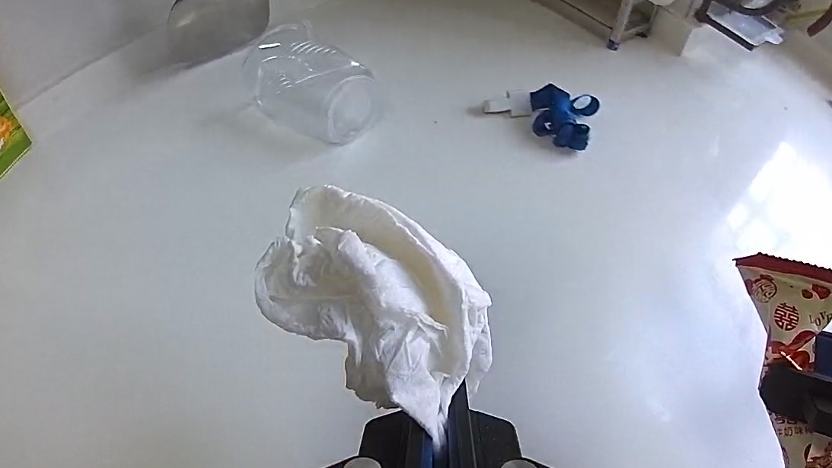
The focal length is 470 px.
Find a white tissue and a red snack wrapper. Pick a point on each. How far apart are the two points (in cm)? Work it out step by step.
White tissue: pixel (355, 272), depth ≈ 10.1 cm
Red snack wrapper: pixel (795, 299), depth ≈ 12.8 cm
Difference across the image ≈ 14.4 cm
Depth difference = 12.8 - 10.1 = 2.7 cm
Straight-line distance = sqrt(difference across the image^2 + depth difference^2) = sqrt(14.4^2 + 2.7^2) = 14.7 cm
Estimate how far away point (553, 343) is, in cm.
24.4
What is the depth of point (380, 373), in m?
0.10
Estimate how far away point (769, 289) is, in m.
0.14
